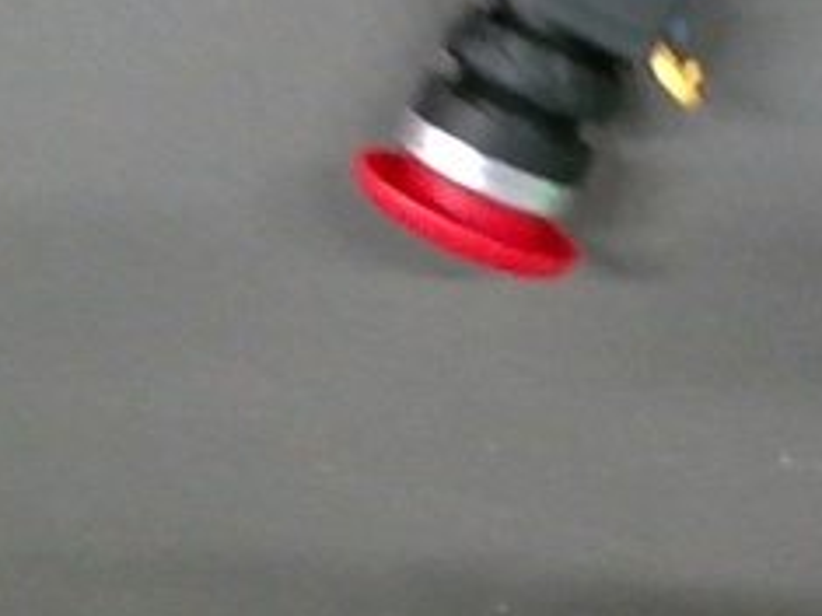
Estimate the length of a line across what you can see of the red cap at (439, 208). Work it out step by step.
Real span ≈ 3.7 cm
Edges: (354, 168), (569, 270)
Apparent span = √((569 - 354)² + (270 - 168)²) = 238 px
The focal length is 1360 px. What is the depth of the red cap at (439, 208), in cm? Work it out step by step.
Depth = focal length · real span / apparent span = 1360 · 3.7 / 238 = 21.1 cm
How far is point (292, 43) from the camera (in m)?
0.23
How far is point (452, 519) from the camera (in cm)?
25.7
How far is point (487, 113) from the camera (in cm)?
20.4
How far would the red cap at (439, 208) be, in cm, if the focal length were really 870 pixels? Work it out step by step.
Depth = focal length · real span / apparent span = 870 · 3.7 / 238 = 13.5 cm
